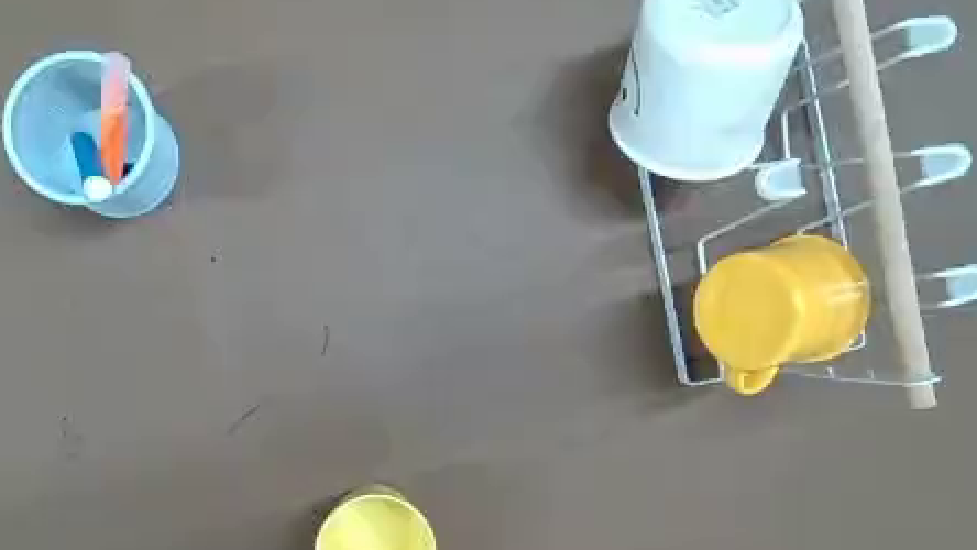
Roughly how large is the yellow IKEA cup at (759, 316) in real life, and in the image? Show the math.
Real size ≈ 9.2 cm
Endpoints: (705, 342), (860, 269)
Size in pixels = √((860 - 705)² + (342 - 269)²) = 171 px
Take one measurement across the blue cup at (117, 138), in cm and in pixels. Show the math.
Real size ≈ 11.5 cm
Endpoints: (4, 106), (180, 157)
Size in pixels = √((180 - 4)² + (157 - 106)²) = 183 px
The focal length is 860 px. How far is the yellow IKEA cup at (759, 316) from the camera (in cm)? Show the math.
Distance = focal length · real size / size in pixels = 860 · 9.2 / 171 = 46.3 cm
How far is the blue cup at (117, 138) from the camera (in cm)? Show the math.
Distance = focal length · real size / size in pixels = 860 · 11.5 / 183 = 54.0 cm
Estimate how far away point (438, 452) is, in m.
0.613
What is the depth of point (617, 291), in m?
0.609
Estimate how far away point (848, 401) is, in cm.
61.7
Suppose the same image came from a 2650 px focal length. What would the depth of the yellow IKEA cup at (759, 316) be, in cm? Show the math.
Distance = focal length · real size / size in pixels = 2650 · 9.2 / 171 = 142.6 cm
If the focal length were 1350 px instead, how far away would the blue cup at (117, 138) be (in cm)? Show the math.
Distance = focal length · real size / size in pixels = 1350 · 11.5 / 183 = 84.8 cm
